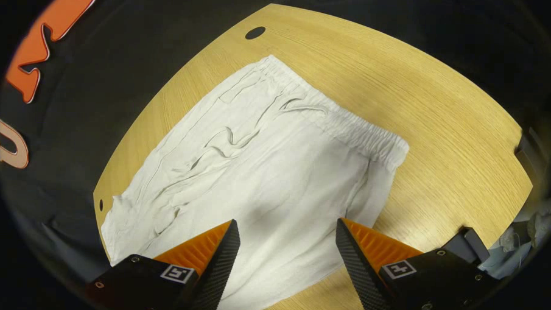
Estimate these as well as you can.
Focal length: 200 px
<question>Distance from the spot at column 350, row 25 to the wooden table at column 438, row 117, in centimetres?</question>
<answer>About 26.3 centimetres.</answer>
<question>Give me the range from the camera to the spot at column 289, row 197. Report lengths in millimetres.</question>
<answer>The depth is 205 millimetres.</answer>
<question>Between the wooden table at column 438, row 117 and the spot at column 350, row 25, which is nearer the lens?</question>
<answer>The wooden table at column 438, row 117 is closest.</answer>
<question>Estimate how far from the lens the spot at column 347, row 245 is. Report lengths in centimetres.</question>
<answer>That's 11.3 centimetres.</answer>
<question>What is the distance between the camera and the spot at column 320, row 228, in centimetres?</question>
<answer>Somewhere near 18.3 centimetres.</answer>
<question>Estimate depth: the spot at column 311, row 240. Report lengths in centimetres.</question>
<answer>Roughly 18.0 centimetres from the viewpoint.</answer>
